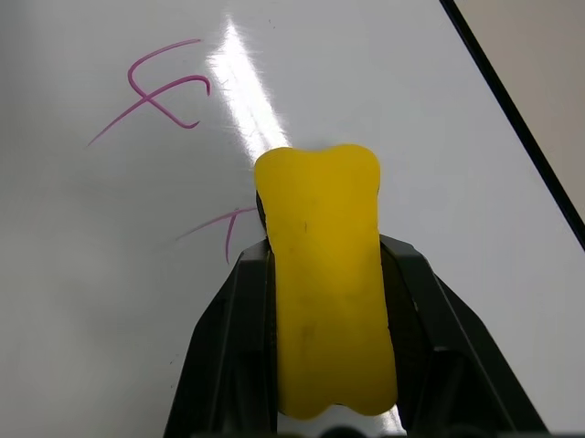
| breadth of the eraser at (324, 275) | 2.4 cm |
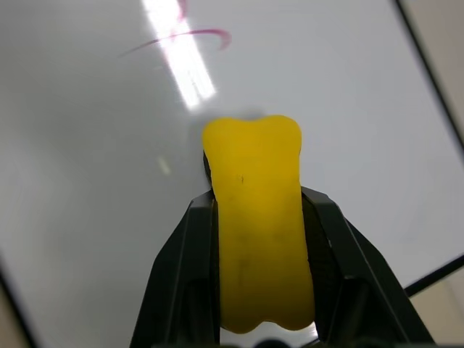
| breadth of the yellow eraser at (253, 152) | 2.4 cm |
